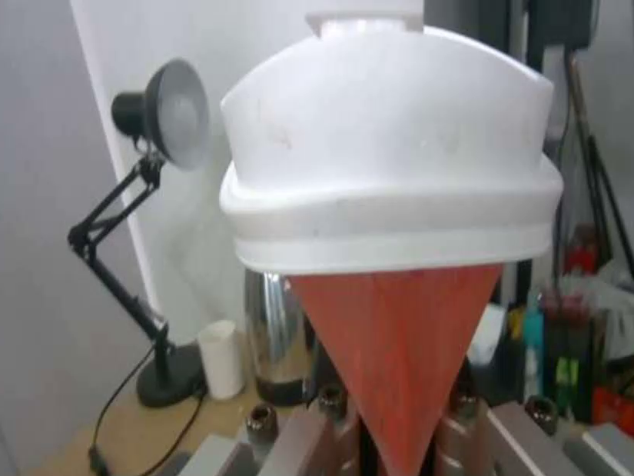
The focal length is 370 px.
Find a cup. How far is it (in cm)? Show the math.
Location: (218, 348)
Edge pixels: (202, 364), (239, 356)
Apparent span = sqrt((239 - 202)^2 + (364 - 356)^2) = 38 px
Actual span: about 6.8 cm
Depth = focal length * actual span / apparent span = 370 * 6.8 / 38 = 66.2 cm
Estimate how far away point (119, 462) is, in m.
0.607
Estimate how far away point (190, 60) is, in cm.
69.2
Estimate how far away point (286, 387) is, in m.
0.652
